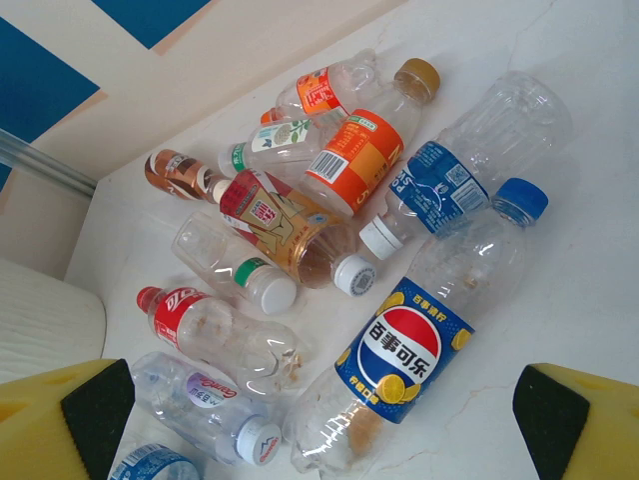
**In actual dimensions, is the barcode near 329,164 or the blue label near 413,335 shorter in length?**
barcode

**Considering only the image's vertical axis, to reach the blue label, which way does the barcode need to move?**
down

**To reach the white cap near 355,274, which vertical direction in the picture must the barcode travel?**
down

